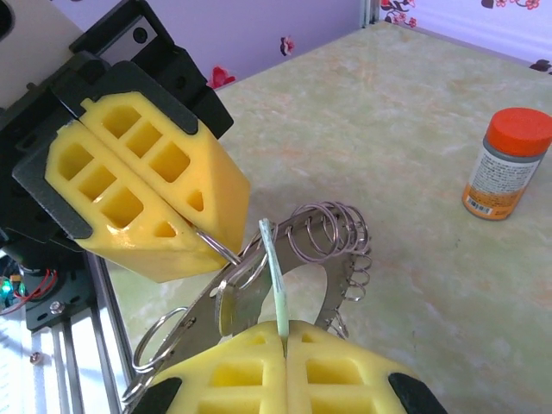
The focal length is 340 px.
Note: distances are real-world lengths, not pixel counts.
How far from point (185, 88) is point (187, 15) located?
57.6cm

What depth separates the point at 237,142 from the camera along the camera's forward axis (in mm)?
523

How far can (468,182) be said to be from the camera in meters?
0.364

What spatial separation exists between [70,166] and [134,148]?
2.2cm

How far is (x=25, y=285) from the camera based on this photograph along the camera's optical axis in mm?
383

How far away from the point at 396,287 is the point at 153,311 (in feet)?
0.814

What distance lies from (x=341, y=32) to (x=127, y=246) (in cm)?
87.0

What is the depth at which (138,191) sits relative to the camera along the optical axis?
0.098 meters

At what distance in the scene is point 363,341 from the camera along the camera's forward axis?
0.979ft

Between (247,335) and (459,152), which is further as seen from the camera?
(459,152)

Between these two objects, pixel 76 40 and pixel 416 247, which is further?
pixel 416 247

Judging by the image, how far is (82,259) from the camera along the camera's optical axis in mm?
398

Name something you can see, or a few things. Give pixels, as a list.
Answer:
- keyring (363, 278)
- green key (274, 263)

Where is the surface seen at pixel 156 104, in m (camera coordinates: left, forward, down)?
(0.039, 0.106, -0.033)

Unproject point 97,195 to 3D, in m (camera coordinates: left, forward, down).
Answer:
(0.056, 0.103, -0.004)

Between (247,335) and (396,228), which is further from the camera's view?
(396,228)

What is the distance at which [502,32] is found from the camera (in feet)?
1.926

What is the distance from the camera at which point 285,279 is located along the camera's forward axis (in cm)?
35.1
